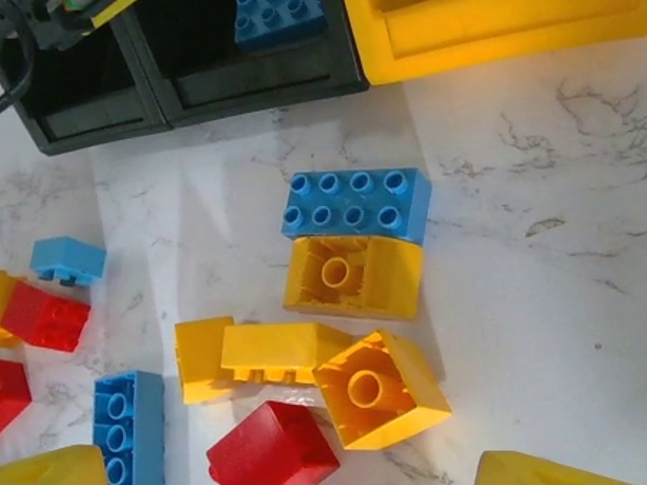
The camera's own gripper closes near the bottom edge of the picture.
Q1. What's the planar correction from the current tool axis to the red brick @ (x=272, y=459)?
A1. left by 0.7 centimetres and down by 9.2 centimetres

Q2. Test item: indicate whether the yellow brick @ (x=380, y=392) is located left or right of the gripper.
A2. right

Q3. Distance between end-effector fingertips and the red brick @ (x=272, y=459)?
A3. ~13.5 centimetres

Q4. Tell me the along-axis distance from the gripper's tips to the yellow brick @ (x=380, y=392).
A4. ~9.0 centimetres

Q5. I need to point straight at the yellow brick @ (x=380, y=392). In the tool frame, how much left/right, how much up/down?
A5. right by 3.1 centimetres and down by 5.2 centimetres

